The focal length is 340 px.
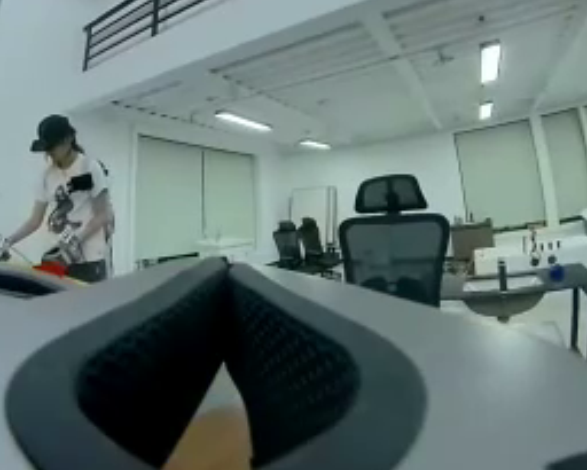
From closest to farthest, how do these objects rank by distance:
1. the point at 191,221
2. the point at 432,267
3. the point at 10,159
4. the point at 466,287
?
the point at 432,267 < the point at 466,287 < the point at 10,159 < the point at 191,221

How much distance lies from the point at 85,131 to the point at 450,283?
435.1cm

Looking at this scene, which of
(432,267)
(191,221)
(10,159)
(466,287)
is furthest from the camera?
(191,221)

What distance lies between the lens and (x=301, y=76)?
11.201ft

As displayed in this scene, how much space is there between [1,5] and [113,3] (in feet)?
4.836

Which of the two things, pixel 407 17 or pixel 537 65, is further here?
pixel 537 65

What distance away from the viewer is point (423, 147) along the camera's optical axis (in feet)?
19.307

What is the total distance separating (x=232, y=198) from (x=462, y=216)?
4.024 m

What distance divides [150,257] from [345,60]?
13.186 ft

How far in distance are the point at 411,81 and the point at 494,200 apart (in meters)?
2.999

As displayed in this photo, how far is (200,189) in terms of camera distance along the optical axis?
5.917 m

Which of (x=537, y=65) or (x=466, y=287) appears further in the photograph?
(x=537, y=65)

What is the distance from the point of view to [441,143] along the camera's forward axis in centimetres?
576.1

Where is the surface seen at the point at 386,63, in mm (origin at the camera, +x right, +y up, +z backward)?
(981, 1623, -3138)

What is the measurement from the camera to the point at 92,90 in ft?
10.840

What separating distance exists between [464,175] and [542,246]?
2.350 metres

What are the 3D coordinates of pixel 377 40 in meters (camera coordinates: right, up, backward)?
(0.766, 1.568, -2.596)

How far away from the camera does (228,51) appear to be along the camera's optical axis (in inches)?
94.40

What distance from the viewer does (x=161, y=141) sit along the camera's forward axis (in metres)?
5.106

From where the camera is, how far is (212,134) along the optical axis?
5898mm

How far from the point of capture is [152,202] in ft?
16.792

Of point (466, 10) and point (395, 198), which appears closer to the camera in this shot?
point (395, 198)

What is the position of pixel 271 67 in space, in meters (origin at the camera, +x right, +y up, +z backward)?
(-0.187, 1.628, -3.158)
